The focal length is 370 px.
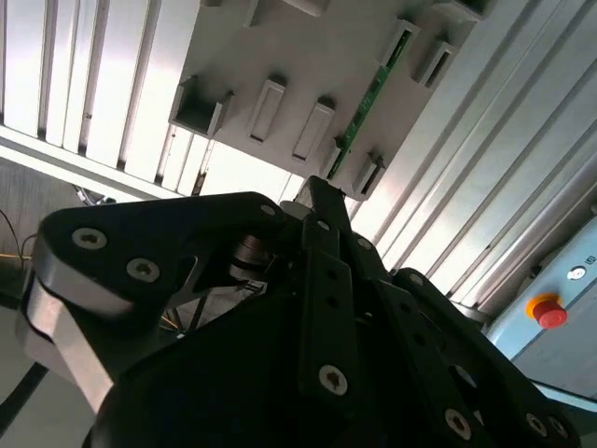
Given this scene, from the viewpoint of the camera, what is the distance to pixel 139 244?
81 millimetres

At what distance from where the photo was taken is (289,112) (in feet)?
1.09

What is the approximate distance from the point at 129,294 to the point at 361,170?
1.000ft

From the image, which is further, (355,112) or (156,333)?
(355,112)

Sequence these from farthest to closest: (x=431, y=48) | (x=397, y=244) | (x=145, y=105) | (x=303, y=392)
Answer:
(x=397, y=244) > (x=145, y=105) > (x=431, y=48) > (x=303, y=392)

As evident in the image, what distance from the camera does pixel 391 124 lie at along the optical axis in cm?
33.6

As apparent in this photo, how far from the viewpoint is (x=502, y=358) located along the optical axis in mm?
101

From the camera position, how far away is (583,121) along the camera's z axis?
33.5cm

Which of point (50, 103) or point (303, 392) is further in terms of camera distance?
point (50, 103)

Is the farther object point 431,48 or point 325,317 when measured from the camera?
point 431,48

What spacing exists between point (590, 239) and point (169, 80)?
425 mm

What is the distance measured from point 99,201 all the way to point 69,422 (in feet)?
3.00

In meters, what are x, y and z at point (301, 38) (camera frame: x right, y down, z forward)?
(0.004, -0.150, 0.304)

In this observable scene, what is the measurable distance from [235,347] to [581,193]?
427 millimetres

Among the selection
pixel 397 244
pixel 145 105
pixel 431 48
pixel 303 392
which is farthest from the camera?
pixel 397 244

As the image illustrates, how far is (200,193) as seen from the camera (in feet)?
1.29

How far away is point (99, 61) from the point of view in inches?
12.90

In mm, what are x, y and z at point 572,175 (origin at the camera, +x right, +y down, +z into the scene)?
(272, -45, 361)

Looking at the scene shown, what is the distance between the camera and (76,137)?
14.30 inches

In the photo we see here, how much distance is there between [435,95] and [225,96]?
18.6 centimetres

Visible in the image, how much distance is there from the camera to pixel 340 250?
13.0cm

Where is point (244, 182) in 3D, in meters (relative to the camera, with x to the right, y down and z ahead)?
(-0.054, -0.040, 0.381)

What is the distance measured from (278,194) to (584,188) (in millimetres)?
309
